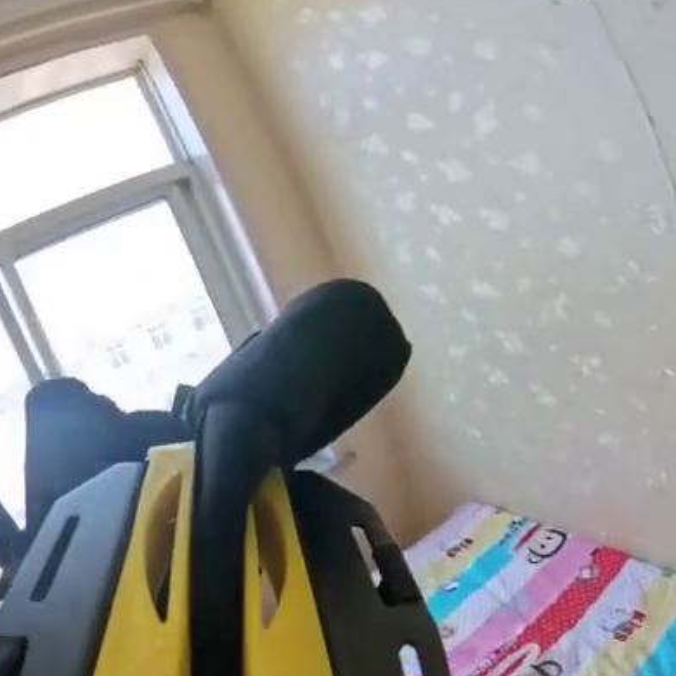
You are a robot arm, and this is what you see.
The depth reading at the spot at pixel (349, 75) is 1.6 m.
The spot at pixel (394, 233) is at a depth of 1.8 m.
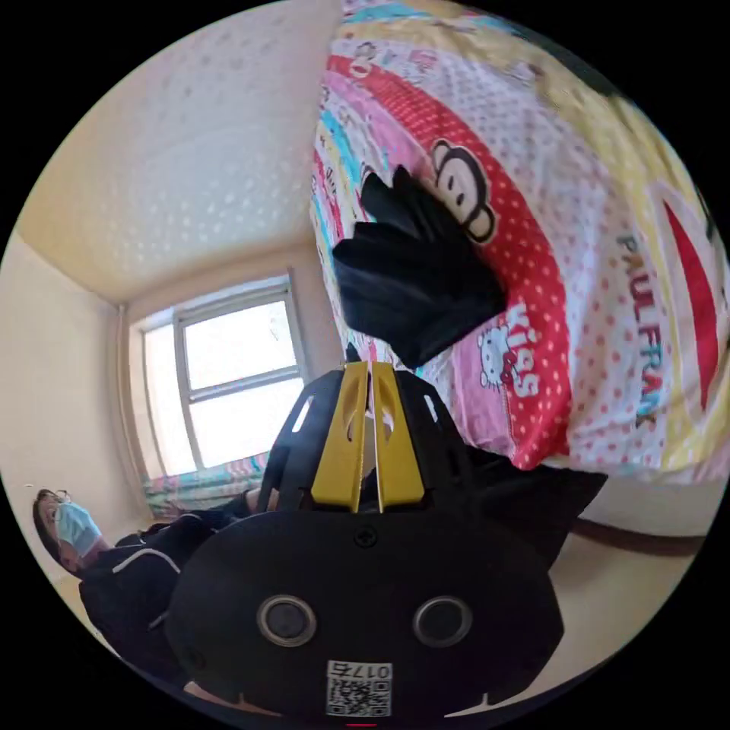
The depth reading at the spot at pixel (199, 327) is 2.0 m.
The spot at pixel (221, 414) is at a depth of 1.9 m.
